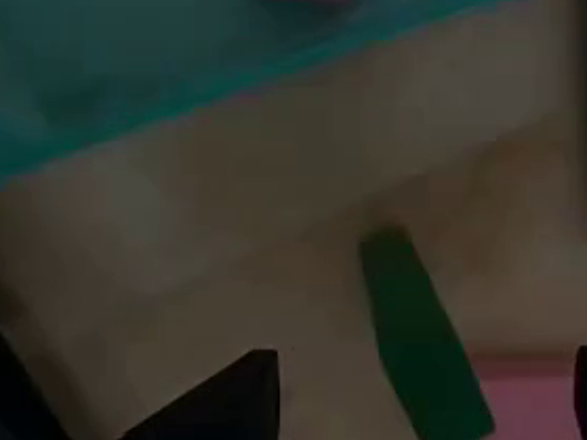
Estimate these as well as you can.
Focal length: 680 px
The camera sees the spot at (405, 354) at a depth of 13 cm.
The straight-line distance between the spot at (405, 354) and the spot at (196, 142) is 9 cm.
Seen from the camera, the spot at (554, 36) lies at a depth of 17 cm.
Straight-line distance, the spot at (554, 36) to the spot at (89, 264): 14 cm.
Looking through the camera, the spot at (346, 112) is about 18 cm away.
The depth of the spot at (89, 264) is 19 cm.
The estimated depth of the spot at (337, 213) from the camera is 19 cm.
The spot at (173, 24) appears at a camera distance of 18 cm.
